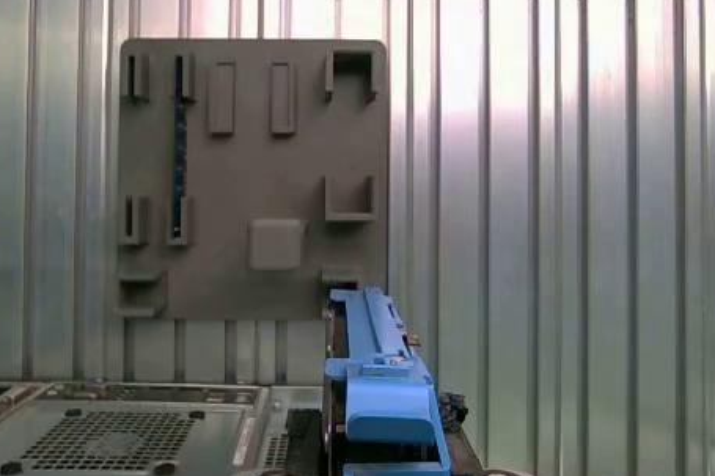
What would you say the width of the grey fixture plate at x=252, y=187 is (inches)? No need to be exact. 8in
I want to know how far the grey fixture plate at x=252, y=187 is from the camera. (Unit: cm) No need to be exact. 48cm
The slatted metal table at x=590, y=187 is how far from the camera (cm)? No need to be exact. 49cm
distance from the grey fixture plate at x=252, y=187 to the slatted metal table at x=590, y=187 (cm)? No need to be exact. 27cm
